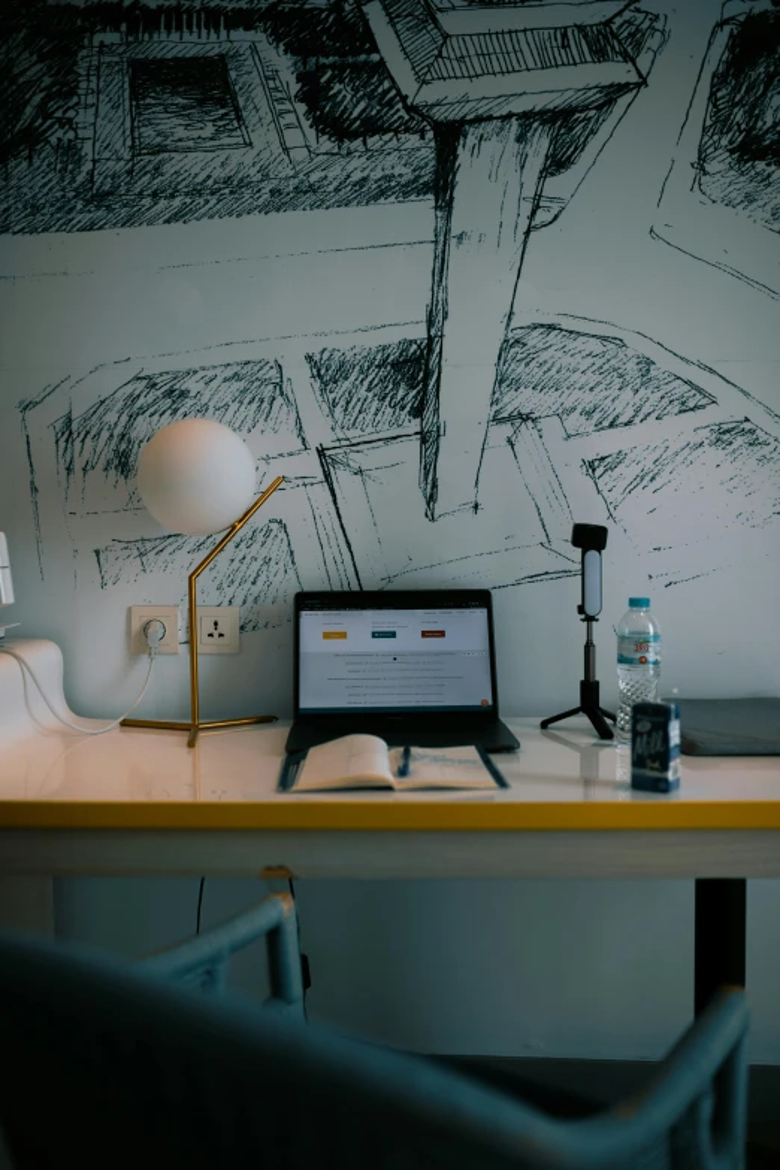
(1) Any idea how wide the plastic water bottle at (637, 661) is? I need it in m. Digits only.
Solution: 0.07
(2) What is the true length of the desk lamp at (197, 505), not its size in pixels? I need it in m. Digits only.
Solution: 0.50
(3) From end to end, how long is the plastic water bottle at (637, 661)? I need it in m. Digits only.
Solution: 0.23
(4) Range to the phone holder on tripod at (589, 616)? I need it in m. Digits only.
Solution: 1.95
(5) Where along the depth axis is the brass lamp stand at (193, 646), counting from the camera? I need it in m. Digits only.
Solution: 2.00
